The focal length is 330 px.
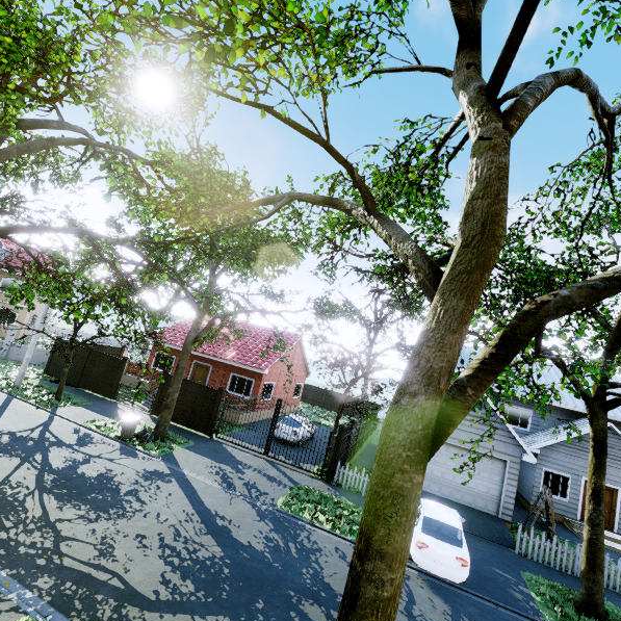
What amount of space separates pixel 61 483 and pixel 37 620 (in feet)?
17.3

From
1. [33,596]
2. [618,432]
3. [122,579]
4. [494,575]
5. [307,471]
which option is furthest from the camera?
[618,432]

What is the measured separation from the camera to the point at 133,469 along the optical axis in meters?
11.9

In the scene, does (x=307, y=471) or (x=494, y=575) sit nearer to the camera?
(x=494, y=575)

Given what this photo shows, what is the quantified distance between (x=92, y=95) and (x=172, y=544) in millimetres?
11488

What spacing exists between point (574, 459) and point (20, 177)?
29064mm

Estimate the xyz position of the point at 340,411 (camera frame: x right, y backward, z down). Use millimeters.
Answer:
(1602, -17683, 5375)

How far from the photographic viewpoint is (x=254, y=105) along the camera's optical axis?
13.7ft

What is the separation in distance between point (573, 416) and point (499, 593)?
52.4ft

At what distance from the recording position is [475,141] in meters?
3.53

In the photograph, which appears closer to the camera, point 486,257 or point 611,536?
point 486,257

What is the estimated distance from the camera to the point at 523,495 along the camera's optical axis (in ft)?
64.8

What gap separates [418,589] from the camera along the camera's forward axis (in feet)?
30.1

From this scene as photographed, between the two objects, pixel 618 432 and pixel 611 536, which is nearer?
pixel 611 536

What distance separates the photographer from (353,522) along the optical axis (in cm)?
1209

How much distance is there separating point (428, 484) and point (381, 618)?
15317mm

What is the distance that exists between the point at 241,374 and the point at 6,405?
12.5m

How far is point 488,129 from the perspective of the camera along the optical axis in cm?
348

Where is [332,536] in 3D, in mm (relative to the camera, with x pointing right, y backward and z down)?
(716, -10908, 7415)

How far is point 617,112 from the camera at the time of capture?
648cm

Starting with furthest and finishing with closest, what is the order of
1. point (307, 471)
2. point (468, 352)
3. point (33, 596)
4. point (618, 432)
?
point (468, 352) → point (618, 432) → point (307, 471) → point (33, 596)

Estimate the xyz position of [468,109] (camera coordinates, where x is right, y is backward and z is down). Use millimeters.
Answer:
(1826, -3858, -2315)

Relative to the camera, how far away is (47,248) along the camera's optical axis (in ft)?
36.2
